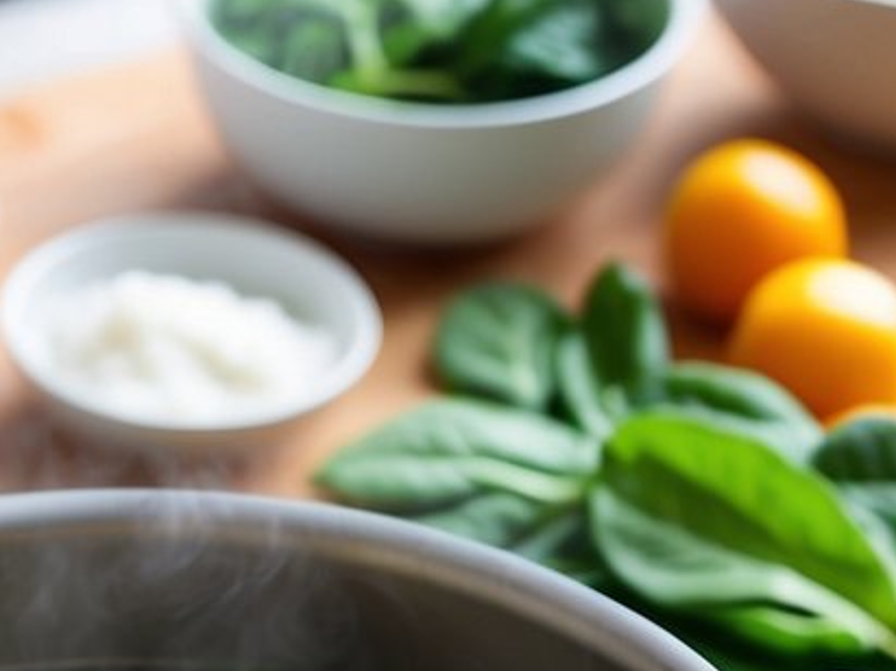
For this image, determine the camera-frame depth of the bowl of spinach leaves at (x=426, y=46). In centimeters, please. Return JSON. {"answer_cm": 120.4}
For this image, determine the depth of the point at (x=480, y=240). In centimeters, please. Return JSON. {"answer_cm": 118.9}
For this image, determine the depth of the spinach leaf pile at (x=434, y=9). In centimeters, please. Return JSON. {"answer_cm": 120.7}
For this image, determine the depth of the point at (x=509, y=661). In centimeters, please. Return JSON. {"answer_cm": 90.5}
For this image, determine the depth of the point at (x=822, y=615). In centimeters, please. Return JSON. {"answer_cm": 101.1}
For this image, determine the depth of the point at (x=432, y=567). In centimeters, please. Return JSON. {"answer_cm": 90.2}
